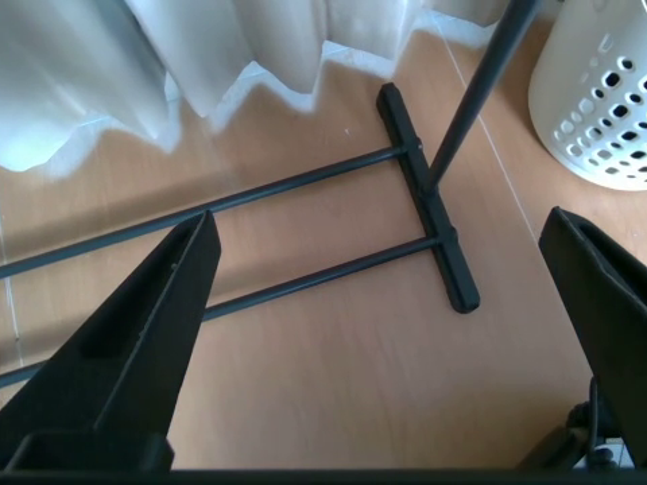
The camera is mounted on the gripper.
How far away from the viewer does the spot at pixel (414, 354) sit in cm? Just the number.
67.6
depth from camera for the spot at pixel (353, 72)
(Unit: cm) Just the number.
81.1
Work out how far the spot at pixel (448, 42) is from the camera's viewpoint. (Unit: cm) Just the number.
82.0
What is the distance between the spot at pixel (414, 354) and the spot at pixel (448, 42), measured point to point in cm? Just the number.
57.9
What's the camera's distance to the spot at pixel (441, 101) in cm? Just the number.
78.6
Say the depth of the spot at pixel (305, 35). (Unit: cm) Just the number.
67.0
